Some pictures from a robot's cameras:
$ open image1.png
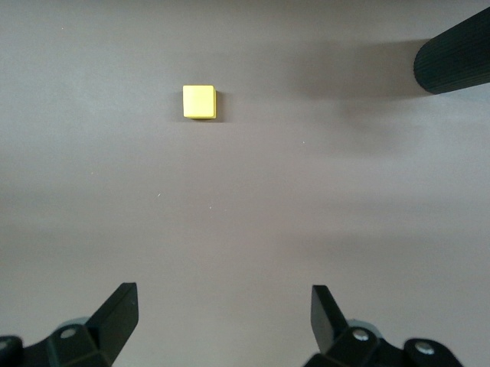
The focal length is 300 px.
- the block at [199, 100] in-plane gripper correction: left 6.3cm / up 15.8cm
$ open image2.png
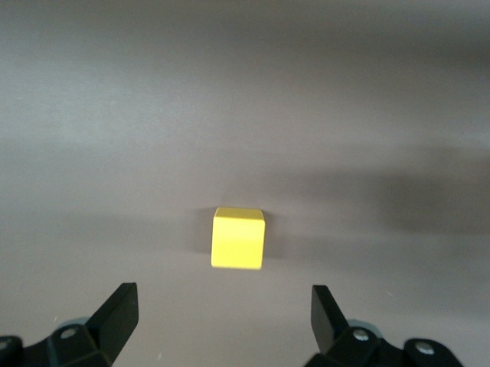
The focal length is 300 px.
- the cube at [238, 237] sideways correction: right 0.4cm
